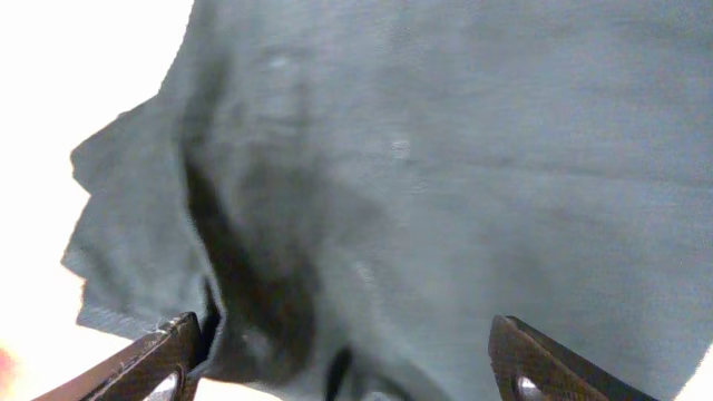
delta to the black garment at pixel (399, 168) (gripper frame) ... 2.1 centimetres right / 1.5 centimetres up / 8.5 centimetres forward
